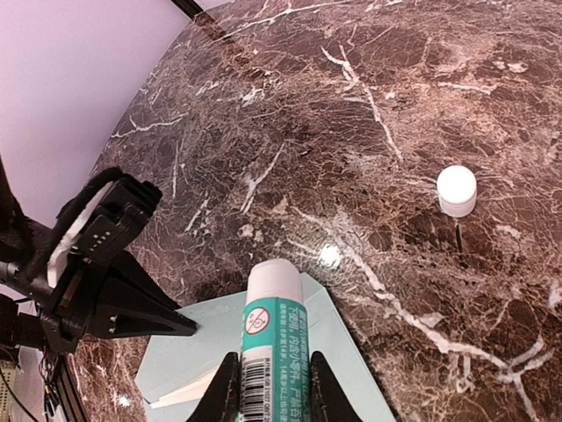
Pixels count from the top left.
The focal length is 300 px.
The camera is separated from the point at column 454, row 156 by 17cm.
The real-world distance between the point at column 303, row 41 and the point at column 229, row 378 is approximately 34cm.
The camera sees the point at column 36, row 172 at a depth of 50cm.
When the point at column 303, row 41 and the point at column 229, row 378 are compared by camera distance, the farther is the point at column 303, row 41.
